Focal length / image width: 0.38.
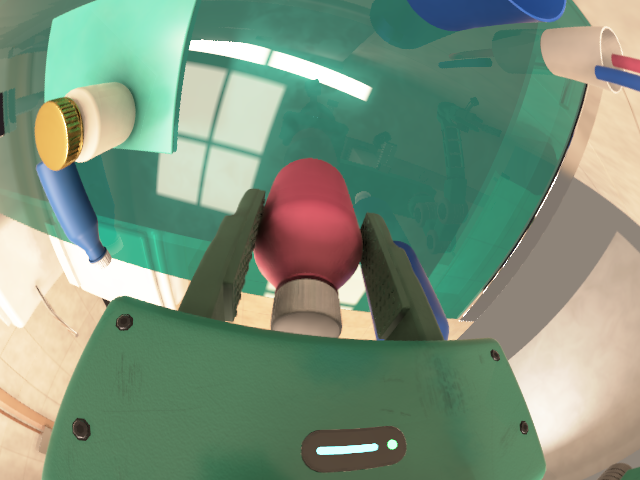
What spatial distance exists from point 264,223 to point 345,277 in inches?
1.86

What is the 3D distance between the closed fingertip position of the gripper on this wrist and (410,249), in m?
0.161

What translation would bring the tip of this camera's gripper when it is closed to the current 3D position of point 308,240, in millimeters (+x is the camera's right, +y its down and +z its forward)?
(-1, 18, -40)

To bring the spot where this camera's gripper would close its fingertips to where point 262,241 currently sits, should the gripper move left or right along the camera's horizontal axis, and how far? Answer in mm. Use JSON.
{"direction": "left", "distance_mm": 23}

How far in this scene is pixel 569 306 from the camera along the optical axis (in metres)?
2.076

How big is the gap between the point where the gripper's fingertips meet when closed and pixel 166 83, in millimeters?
186

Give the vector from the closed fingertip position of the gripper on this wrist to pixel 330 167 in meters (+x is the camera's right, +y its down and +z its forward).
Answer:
(0.012, -0.034, 0.024)

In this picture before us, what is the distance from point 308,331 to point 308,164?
11.3cm

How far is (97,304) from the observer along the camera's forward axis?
1.530 metres

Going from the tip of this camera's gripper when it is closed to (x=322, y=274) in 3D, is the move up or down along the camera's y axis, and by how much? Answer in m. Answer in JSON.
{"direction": "down", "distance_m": 0.032}

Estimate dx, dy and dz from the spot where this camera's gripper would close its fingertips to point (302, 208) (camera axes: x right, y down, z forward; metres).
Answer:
(-0.004, 0.003, -0.035)

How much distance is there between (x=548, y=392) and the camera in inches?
75.05

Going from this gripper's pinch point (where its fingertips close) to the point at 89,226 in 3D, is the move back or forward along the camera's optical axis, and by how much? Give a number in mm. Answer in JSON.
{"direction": "forward", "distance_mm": 71}

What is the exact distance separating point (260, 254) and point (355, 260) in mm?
47

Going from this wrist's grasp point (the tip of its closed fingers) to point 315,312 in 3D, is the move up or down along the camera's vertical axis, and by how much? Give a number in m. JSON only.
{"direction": "down", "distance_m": 0.043}

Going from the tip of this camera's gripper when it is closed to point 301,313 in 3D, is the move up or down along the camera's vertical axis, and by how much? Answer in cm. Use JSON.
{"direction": "down", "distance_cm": 4.3}

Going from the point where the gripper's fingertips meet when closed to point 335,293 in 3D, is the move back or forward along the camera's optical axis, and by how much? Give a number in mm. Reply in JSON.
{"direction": "back", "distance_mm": 49}

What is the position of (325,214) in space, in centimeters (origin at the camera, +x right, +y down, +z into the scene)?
(0.3, -1.2, 11.0)

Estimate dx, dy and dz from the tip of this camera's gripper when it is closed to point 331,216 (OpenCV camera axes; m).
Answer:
(0.009, 0.007, -0.034)

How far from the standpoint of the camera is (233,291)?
7.3cm
